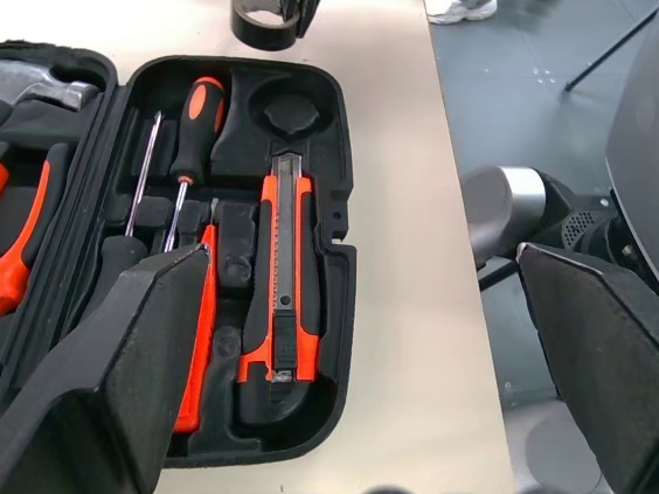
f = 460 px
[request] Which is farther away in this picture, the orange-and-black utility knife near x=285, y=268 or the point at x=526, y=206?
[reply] point at x=526, y=206
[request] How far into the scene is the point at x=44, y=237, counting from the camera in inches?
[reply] 9.2
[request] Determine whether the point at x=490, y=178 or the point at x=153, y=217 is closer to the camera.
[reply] point at x=153, y=217
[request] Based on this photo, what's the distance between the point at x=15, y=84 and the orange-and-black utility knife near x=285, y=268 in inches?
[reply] 8.5
